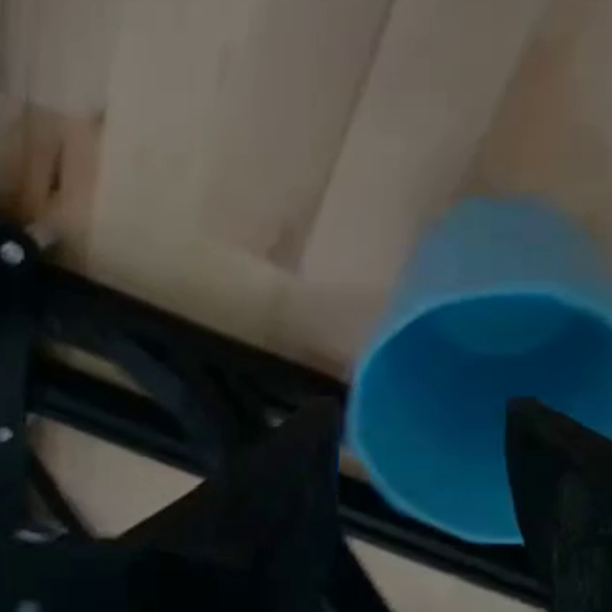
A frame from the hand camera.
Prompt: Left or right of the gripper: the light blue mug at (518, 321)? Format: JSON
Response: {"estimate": "right"}

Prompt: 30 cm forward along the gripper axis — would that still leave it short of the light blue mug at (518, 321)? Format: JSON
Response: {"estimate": false}

